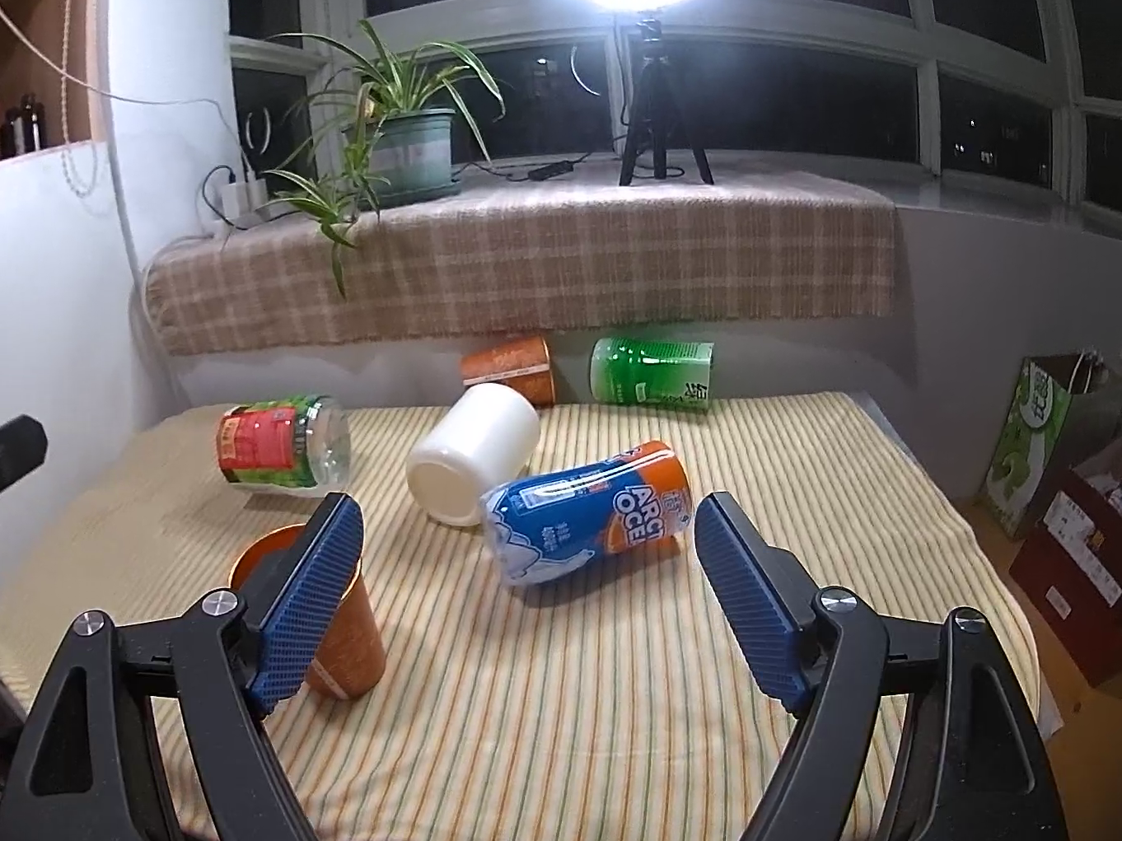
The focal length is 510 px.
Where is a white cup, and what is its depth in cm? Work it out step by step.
Pixel: (486, 437)
Edge pixels: (426, 510), (520, 395)
Apparent size = sqrt((520 - 426)^2 + (510 - 395)^2) = 149 px
True size ≈ 11.1 cm
Depth = focal length * true size / apparent size = 510 * 11.1 / 149 = 38.0 cm
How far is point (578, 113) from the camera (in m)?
1.123
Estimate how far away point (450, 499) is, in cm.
33.7
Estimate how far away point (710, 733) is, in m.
0.187
